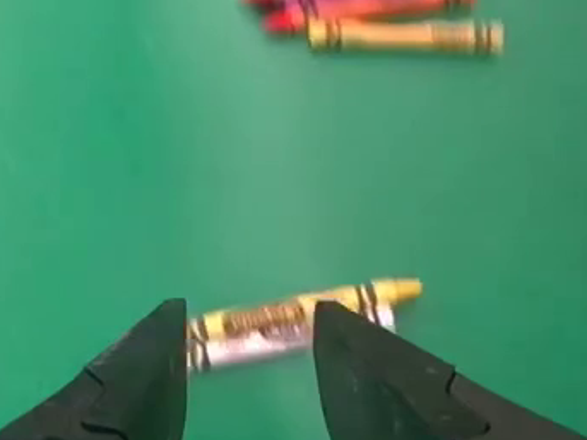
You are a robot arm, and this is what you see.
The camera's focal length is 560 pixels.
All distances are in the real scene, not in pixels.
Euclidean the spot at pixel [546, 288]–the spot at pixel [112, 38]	8 in.
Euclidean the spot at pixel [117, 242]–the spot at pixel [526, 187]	6 in.
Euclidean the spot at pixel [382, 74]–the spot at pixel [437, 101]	1 in.
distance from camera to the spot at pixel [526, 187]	9 in.
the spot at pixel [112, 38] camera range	9 in.
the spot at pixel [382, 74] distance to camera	9 in.
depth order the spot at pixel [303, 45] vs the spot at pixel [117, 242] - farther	The spot at pixel [303, 45].
